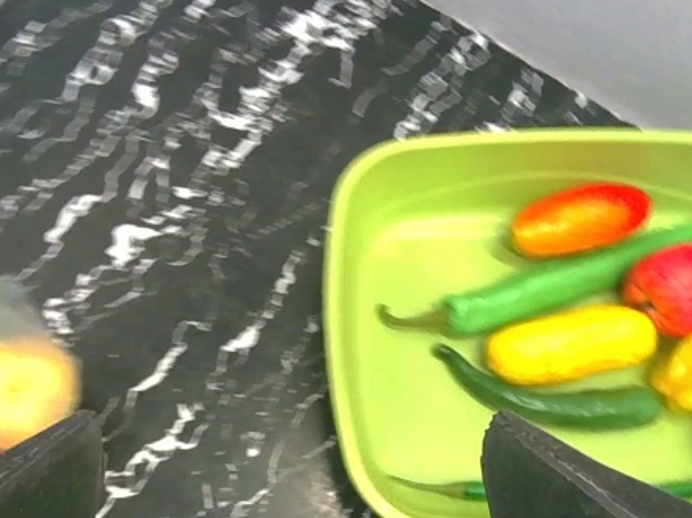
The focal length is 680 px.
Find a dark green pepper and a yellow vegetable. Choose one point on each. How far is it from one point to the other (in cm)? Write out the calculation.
Dark green pepper: at (619, 407), depth ≈ 47.4 cm
Yellow vegetable: at (587, 341), depth ≈ 47.6 cm
Offset in the image plane ≈ 5.1 cm
Depth offset = 47.6 - 47.4 = 0.2 cm
Total distance = √(offset in the image plane² + depth offset²) = √(5.1² + 0.2²) = 5.1 cm
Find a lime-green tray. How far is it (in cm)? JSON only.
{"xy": [433, 192], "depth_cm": 52.6}
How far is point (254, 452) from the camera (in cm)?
49.3
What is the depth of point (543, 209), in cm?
50.1
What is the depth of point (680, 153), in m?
0.497
